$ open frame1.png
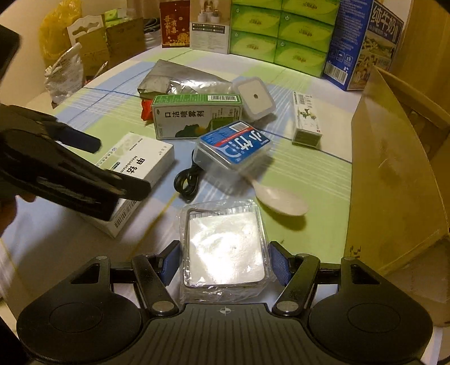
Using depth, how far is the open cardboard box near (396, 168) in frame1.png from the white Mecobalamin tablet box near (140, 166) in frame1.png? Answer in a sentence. Measured in 3D, the distance from the open cardboard box near (396, 168) in frame1.png to the white Mecobalamin tablet box near (140, 166) in frame1.png is 0.233 metres.
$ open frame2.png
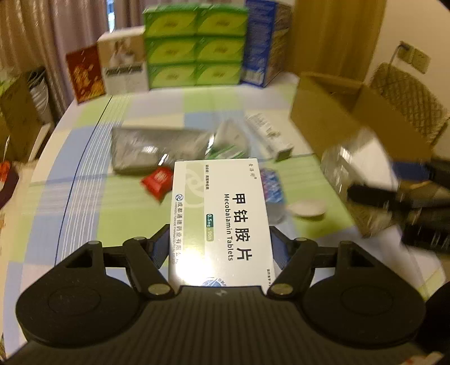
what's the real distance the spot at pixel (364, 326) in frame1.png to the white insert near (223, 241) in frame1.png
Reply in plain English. Straight-line distance, the spot at pixel (364, 326) in frame1.png to the white insert near (223, 241) in frame1.png: 0.097 metres.
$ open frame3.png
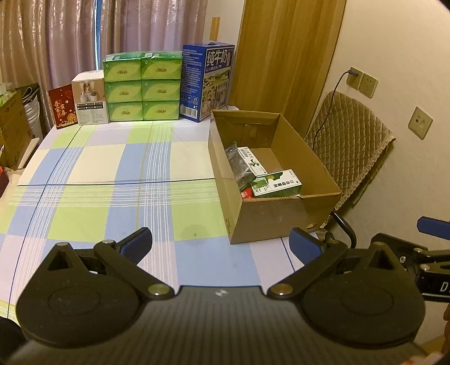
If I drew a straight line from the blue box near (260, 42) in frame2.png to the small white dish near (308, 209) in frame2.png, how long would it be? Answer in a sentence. The distance separating the blue box near (260, 42) in frame2.png and the small white dish near (308, 209) in frame2.png is roughly 0.450 metres.
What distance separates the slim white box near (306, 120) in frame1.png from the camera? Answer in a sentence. The slim white box near (306, 120) in frame1.png has a depth from the camera of 0.277 metres.
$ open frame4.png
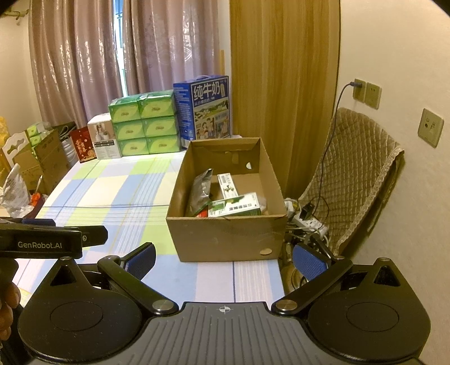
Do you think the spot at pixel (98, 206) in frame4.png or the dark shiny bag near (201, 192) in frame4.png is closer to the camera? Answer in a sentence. In the comparison between the spot at pixel (98, 206) in frame4.png and the dark shiny bag near (201, 192) in frame4.png, the closer to the camera is the dark shiny bag near (201, 192) in frame4.png.
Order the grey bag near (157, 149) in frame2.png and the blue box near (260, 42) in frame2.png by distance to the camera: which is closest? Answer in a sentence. Comparing the grey bag near (157, 149) in frame2.png with the blue box near (260, 42) in frame2.png, the nearer to the camera is the grey bag.
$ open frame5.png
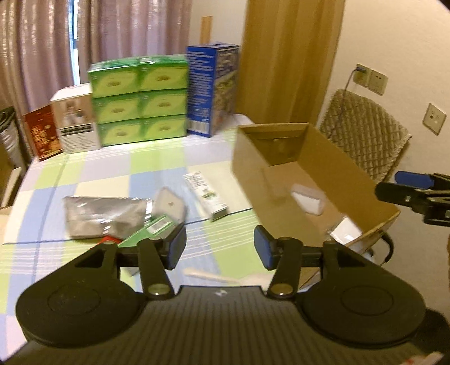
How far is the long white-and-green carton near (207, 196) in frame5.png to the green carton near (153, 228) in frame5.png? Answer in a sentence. The segment joining the long white-and-green carton near (207, 196) in frame5.png and the green carton near (153, 228) in frame5.png has a length of 0.134 metres.
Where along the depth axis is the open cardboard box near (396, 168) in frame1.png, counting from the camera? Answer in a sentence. Judging by eye, the open cardboard box near (396, 168) in frame1.png is 0.124 metres from the camera.
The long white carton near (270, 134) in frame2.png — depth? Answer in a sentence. The long white carton near (270, 134) in frame2.png has a depth from the camera of 0.385 metres.
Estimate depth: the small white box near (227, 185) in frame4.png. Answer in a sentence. Looking through the camera, the small white box near (227, 185) in frame4.png is about 0.583 metres away.
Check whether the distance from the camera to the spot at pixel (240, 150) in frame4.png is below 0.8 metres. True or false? true
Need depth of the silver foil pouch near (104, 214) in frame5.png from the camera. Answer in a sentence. From where the picture was taken, the silver foil pouch near (104, 214) in frame5.png is about 0.322 metres away.
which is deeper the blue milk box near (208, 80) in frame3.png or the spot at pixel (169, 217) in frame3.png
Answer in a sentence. Comparing the blue milk box near (208, 80) in frame3.png with the spot at pixel (169, 217) in frame3.png, the object at greater depth is the blue milk box near (208, 80) in frame3.png.
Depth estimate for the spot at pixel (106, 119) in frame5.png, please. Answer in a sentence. From the lens, the spot at pixel (106, 119) in frame5.png is about 0.493 metres away.
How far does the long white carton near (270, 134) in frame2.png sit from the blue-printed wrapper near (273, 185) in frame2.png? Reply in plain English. Straight-line distance, the blue-printed wrapper near (273, 185) in frame2.png to the long white carton near (270, 134) in frame2.png: 0.137 metres.
